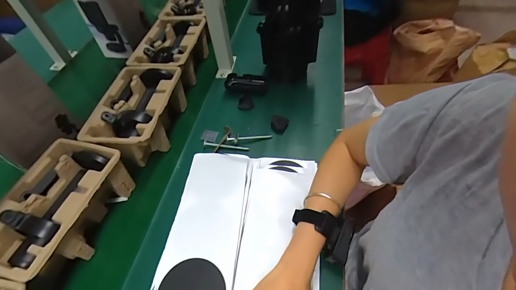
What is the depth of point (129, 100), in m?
0.56
